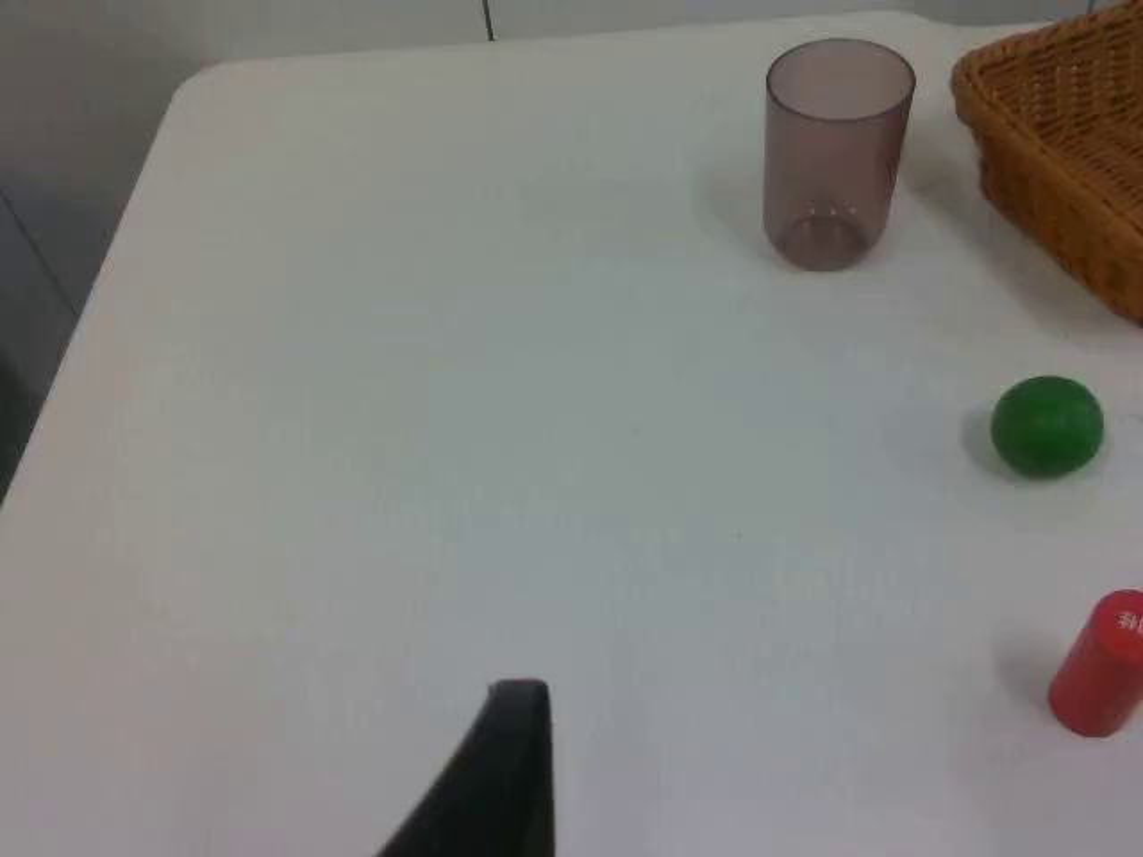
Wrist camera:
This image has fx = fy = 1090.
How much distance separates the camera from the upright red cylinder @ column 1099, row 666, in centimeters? 36.8 cm
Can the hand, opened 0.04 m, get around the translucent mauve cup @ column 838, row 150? nope
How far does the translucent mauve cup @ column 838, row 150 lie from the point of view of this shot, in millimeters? 515 mm
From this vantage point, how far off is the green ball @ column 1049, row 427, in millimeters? 453 mm
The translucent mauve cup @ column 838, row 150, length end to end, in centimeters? 11.3 cm
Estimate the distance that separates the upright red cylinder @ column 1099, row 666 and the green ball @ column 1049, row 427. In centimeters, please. 11.9 cm
